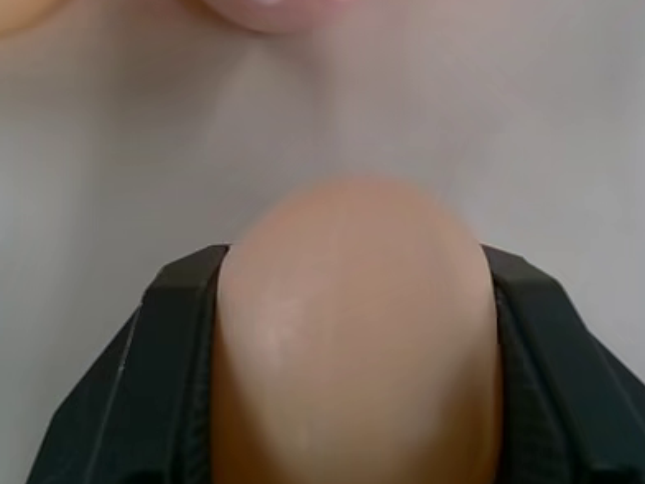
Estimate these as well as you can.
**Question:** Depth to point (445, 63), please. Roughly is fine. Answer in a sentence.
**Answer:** The depth is 13 cm.

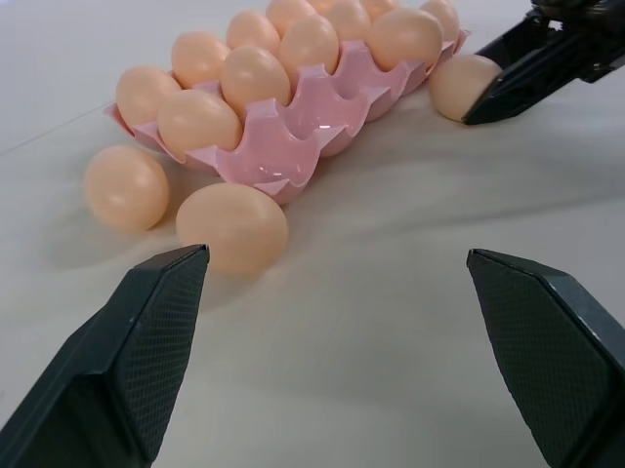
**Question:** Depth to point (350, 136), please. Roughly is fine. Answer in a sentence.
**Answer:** The depth is 20 cm.

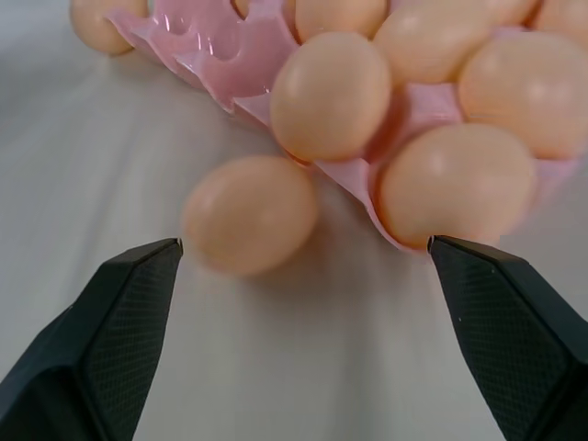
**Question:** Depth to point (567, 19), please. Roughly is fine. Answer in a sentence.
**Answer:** The depth is 13 cm.

